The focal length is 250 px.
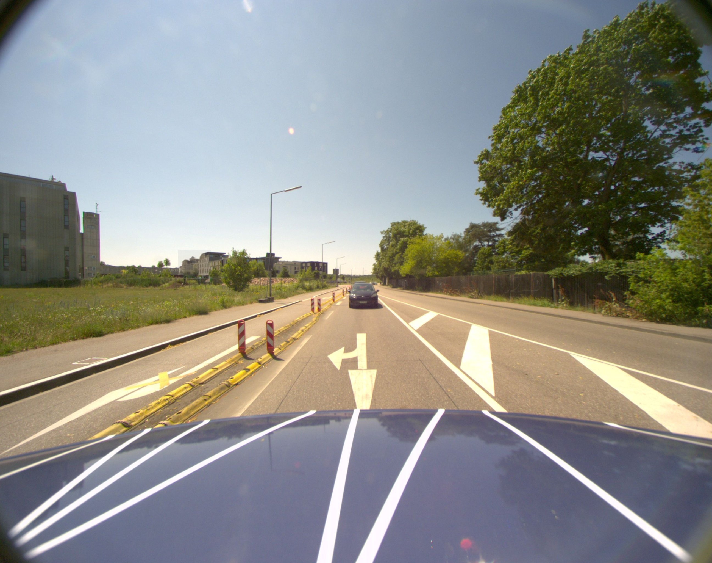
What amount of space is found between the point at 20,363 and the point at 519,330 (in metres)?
13.2

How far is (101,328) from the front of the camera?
274 inches

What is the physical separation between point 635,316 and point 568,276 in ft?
13.5

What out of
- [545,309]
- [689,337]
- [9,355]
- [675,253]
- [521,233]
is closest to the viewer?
[9,355]

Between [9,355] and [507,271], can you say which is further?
[507,271]

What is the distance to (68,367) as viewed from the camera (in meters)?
4.85

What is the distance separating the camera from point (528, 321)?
11.1m

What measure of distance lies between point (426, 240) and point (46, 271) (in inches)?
3406

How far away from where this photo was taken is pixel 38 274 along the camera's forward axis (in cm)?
5804

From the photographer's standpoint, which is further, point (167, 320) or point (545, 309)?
point (545, 309)

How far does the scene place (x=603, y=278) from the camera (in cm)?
1180

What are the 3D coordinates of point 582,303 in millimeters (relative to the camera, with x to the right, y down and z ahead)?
(11578, 958, 12840)

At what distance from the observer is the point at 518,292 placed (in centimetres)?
1728

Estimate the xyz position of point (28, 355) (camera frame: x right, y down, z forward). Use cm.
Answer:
(-703, 152, 534)

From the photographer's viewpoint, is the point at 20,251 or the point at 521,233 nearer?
the point at 521,233

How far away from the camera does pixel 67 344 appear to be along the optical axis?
6104mm

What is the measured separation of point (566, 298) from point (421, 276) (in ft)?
77.4

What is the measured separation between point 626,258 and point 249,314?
105ft

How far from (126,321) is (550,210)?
35.9 m

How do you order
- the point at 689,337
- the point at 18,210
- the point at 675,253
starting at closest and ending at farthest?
the point at 689,337, the point at 675,253, the point at 18,210

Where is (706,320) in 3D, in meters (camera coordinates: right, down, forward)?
(11.57, 1.20, 8.28)

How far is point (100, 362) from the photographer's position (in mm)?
5174

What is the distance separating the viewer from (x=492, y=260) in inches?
2676
